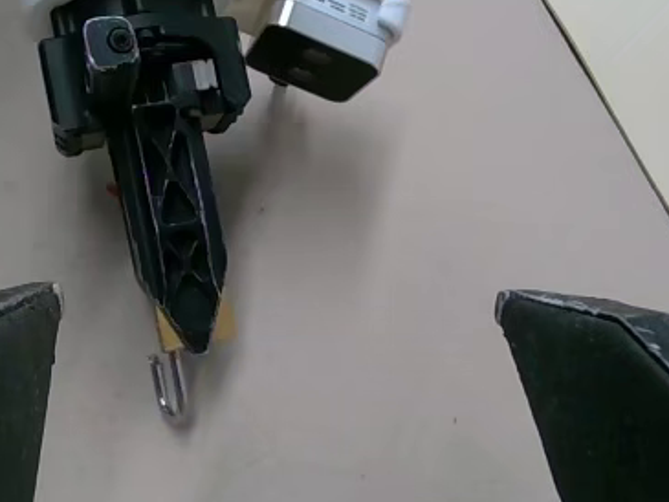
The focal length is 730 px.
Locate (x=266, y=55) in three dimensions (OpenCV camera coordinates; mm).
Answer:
(-22, -62, 230)

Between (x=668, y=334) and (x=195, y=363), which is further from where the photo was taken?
(x=195, y=363)

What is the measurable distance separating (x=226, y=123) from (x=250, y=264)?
4.8cm

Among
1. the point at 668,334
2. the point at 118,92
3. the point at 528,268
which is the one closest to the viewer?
the point at 668,334

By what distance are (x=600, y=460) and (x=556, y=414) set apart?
0.01 meters

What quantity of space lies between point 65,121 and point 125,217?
3.1 cm

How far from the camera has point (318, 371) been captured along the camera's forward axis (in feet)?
0.72

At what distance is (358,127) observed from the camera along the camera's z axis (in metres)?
0.27

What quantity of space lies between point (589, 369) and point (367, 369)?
141 mm

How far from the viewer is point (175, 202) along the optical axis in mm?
198

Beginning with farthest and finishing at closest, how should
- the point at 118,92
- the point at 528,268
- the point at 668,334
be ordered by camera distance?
the point at 528,268 > the point at 118,92 > the point at 668,334

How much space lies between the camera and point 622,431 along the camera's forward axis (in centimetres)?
7.9

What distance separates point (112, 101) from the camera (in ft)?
0.62

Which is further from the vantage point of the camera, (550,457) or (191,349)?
(191,349)

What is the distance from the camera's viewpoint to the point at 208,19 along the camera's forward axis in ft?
0.66

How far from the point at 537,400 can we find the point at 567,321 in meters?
0.01

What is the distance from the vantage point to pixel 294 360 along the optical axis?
0.22 meters

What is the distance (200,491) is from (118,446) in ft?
0.09

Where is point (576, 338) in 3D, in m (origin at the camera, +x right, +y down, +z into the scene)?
(0.028, 0.010, 0.088)

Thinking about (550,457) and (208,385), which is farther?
(208,385)

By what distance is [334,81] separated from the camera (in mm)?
234

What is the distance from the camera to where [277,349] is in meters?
0.22

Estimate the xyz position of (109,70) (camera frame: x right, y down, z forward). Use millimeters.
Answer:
(-56, -45, 176)
